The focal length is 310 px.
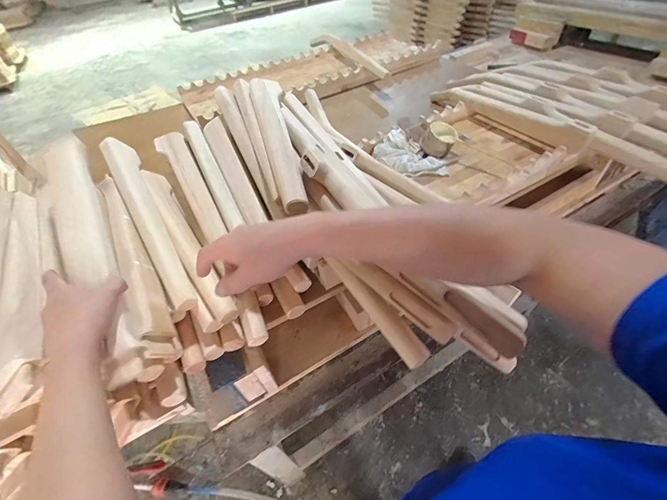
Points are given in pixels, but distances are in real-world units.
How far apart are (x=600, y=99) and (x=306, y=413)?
3.539 feet

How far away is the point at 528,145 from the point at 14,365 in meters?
1.110

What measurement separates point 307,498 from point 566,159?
134.3 cm

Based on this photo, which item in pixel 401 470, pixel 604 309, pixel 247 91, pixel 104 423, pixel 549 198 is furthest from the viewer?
pixel 401 470

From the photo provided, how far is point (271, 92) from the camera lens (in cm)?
65.6

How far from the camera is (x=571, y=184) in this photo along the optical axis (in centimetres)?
91.3

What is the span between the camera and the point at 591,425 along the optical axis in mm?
1191

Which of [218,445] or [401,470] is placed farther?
[401,470]

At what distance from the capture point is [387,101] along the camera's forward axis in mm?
1172

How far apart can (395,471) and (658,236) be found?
1.520 m

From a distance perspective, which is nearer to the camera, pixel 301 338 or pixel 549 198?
pixel 301 338

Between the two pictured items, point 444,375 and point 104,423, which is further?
point 444,375

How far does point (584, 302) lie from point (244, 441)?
0.601 metres

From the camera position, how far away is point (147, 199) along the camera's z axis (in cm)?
59.3

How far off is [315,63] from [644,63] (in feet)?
5.556

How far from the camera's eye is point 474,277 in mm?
280

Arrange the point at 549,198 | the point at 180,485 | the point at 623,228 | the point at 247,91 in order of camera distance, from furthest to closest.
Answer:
1. the point at 623,228
2. the point at 549,198
3. the point at 247,91
4. the point at 180,485

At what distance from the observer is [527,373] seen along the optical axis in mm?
1314

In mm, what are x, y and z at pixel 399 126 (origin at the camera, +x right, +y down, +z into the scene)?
(182, -339, 866)

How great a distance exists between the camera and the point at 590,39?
1803mm

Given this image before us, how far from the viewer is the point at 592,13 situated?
5.636 feet

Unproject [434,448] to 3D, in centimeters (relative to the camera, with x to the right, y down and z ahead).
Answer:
(38.4, 75.5, 119.8)

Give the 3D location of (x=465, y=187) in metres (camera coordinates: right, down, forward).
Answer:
(0.313, -0.147, 0.745)
